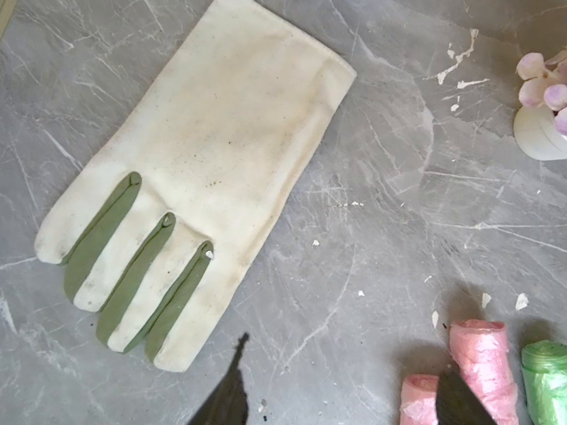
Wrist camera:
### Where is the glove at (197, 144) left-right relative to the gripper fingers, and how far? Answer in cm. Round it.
10 cm left.

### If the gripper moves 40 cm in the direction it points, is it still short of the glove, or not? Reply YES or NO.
NO.

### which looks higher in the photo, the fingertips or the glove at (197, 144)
The glove at (197, 144).

